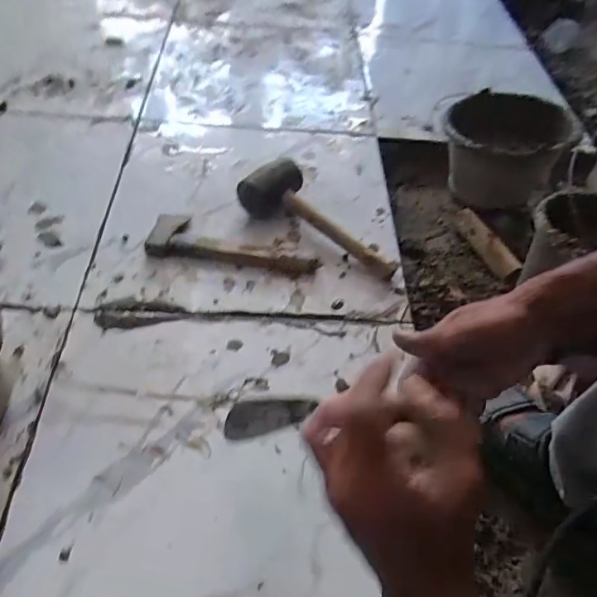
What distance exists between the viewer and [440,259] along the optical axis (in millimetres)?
854

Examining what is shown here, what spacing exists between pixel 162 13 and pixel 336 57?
0.502 metres

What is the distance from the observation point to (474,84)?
1577 mm

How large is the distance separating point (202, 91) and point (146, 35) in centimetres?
34.0

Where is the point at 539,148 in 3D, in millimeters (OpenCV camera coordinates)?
(429, -263, 858)

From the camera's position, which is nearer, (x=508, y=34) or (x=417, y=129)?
(x=417, y=129)

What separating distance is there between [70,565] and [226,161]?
734mm

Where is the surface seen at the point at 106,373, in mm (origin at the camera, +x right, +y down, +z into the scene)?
(-257, 101, 610)

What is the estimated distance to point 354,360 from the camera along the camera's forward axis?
2.130ft

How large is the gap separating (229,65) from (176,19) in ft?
1.018

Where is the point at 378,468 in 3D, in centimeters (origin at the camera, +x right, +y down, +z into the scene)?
(3.7, 7.8, 20.7)

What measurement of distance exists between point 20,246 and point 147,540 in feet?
1.988

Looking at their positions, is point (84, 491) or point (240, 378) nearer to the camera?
point (84, 491)

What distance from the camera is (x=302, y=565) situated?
1.564 ft

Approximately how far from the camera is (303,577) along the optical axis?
470 millimetres

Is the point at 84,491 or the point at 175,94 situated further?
the point at 175,94

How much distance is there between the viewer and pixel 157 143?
0.934 metres

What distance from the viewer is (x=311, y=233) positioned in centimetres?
79.8

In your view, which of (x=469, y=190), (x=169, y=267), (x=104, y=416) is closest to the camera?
(x=104, y=416)

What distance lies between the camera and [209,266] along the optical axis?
739 millimetres

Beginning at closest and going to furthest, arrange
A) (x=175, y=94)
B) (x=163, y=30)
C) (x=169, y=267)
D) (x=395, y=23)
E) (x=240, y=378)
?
(x=240, y=378) < (x=169, y=267) < (x=175, y=94) < (x=163, y=30) < (x=395, y=23)

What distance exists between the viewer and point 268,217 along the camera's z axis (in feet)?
2.688

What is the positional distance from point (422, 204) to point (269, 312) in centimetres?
47.4
